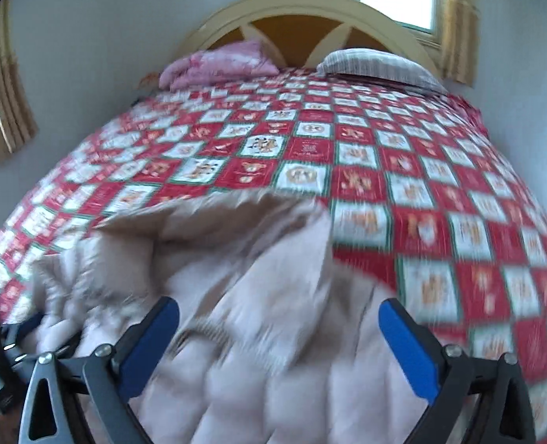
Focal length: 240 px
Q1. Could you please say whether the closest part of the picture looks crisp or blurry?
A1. It looks somewhat blurry.

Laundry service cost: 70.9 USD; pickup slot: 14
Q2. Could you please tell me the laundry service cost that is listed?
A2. 70.9 USD

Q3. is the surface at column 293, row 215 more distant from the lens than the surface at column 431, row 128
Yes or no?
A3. No

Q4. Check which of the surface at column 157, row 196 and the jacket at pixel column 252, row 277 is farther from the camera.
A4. The surface at column 157, row 196

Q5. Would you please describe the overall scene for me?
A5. The view looks across a bed covered with a patterned patchwork-style spread, with two pillows resting near a curved headboard. A pale, puffy quilted garment lies in the foreground, between gripper fingers with blue pads. Part of a window and some curtains can be seen towards the back of the room.

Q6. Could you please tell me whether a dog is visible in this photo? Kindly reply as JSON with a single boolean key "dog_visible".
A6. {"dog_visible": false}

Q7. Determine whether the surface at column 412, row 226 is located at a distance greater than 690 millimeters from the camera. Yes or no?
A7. No

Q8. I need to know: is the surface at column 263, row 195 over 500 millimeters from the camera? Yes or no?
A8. No

